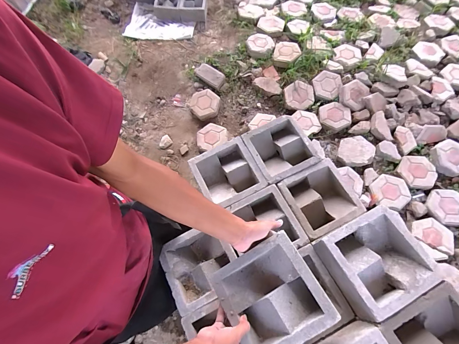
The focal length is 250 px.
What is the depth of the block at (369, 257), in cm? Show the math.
Edges: (353, 219), (408, 305)
True size: about 25.3 cm
Apparent size = sqrt((408 - 353)^2 + (305 - 219)^2) = 102 px
Depth = focal length * true size / apparent size = 250 * 25.3 / 102 = 62.0 cm
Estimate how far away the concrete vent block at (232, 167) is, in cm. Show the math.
Edges: (199, 187), (254, 159)
True size: about 20.3 cm
Apparent size = sqrt((254 - 199)^2 + (187 - 159)^2) = 62 px
Depth = focal length * true size / apparent size = 250 * 20.3 / 62 = 81.9 cm
